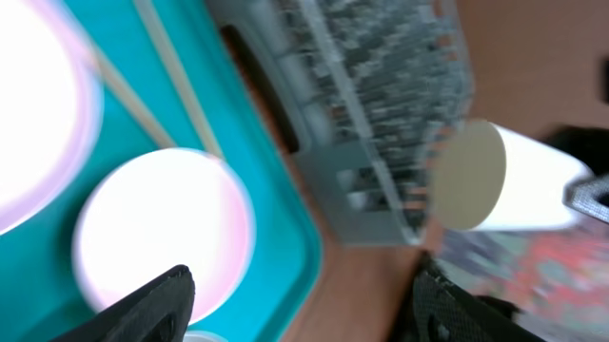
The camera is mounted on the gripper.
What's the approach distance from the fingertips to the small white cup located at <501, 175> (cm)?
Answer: Close to 8.4 cm.
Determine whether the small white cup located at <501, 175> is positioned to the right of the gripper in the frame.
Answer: Yes.
